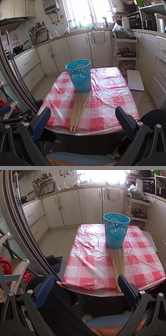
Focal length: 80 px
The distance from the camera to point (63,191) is 96.6 cm.
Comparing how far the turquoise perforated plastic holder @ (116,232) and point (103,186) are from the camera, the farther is point (103,186).
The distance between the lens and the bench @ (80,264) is 34.7 cm.
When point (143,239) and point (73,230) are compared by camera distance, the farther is point (73,230).
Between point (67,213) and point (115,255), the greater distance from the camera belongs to point (67,213).
